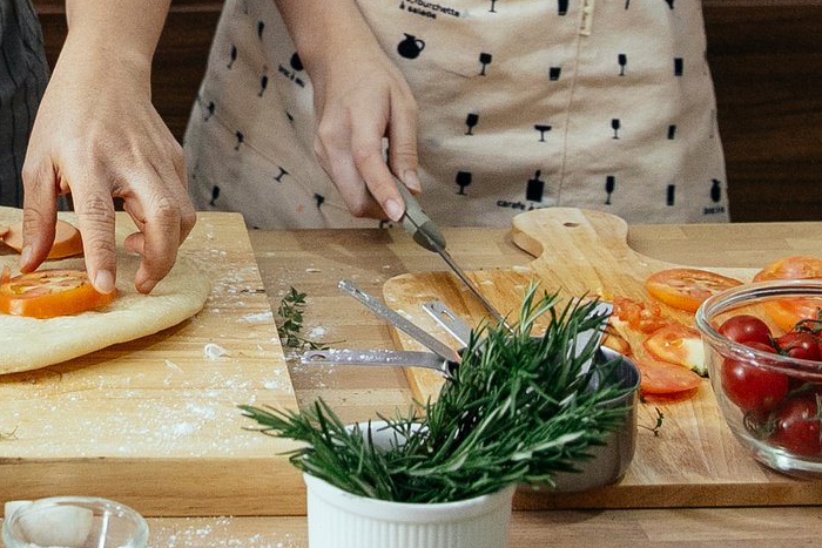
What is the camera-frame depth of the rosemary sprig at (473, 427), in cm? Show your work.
Edges: (268, 433), (603, 305)
Real size parallel to the image plane ~ 18.4 cm
Size in the image = sqrt((603 - 268)**2 + (433 - 305)**2) = 359 px
Focal length ~ 1810 px
Distance = focal length * real size / size in the image = 1810 * 18.4 / 359 = 92.8 cm
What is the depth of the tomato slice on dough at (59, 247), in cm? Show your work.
Edges: (2, 243), (82, 237)
Real size parallel to the image plane ~ 5.9 cm
Size in the image = sqrt((82 - 2)**2 + (243 - 237)**2) = 80 px
Distance = focal length * real size / size in the image = 1810 * 5.9 / 80 = 133.5 cm
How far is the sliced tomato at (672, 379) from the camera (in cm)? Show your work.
Edges: (634, 361), (704, 381)
Real size parallel to the image plane ~ 4.6 cm
Size in the image = sqrt((704 - 634)**2 + (381 - 361)**2) = 73 px
Distance = focal length * real size / size in the image = 1810 * 4.6 / 73 = 114.1 cm
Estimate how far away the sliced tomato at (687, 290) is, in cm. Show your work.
Edges: (649, 275), (737, 285)
Real size parallel to the image plane ~ 6.3 cm
Size in the image = sqrt((737 - 649)**2 + (285 - 275)**2) = 89 px
Distance = focal length * real size / size in the image = 1810 * 6.3 / 89 = 128.1 cm
